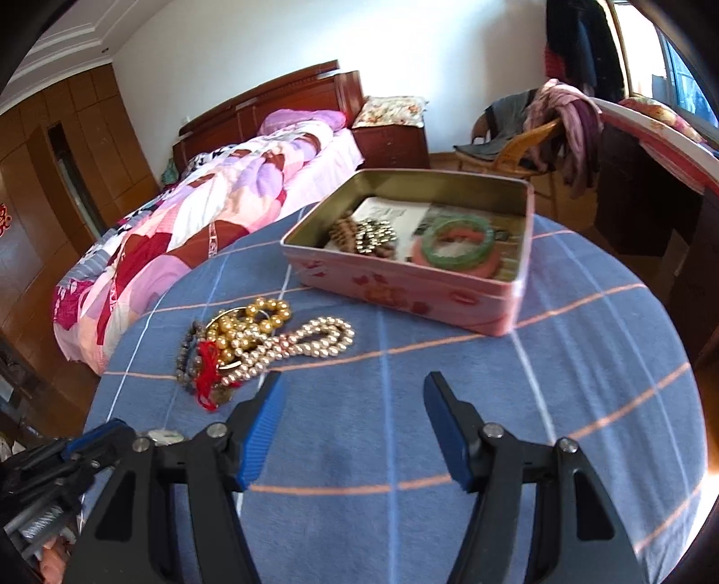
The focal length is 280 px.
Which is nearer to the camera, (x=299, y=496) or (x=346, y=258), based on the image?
(x=299, y=496)

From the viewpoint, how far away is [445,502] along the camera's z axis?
10.7 cm

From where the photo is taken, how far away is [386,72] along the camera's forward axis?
1.596 metres

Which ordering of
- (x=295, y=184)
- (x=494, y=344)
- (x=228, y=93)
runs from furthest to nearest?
(x=228, y=93)
(x=295, y=184)
(x=494, y=344)

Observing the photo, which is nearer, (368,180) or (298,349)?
(298,349)

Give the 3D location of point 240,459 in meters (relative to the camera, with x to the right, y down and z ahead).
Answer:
(-0.032, 0.044, 0.066)

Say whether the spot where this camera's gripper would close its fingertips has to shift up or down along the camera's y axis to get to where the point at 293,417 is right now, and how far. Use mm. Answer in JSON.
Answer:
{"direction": "down", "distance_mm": 34}

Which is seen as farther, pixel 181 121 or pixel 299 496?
pixel 181 121

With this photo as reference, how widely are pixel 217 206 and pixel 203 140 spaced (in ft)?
6.964

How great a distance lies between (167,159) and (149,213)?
2158 mm

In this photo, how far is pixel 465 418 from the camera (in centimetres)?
8.0

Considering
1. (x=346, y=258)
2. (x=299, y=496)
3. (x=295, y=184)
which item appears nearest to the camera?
(x=299, y=496)

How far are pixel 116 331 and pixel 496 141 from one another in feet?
5.380

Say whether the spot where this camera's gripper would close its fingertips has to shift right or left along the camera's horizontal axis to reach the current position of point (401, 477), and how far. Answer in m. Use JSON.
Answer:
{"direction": "right", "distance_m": 0.025}

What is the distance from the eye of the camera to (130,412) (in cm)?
18.7

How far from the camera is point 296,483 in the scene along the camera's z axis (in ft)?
0.432

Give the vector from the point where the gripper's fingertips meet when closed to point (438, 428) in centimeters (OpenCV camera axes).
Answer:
(3.2, 0.9, -3.6)

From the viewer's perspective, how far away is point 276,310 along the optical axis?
0.234 metres

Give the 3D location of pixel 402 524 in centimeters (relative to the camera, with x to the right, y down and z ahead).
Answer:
(2.6, 10.8, 10.3)

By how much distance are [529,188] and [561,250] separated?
0.064 metres

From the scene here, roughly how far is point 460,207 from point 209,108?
2.945 meters

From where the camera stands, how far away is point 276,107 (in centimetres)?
178.3

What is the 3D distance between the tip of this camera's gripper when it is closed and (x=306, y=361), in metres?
0.074

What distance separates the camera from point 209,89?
1795 millimetres

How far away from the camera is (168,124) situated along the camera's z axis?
206.0cm

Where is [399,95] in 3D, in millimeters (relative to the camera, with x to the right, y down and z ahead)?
(381, -1667, 1683)

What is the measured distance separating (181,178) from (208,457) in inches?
116.08
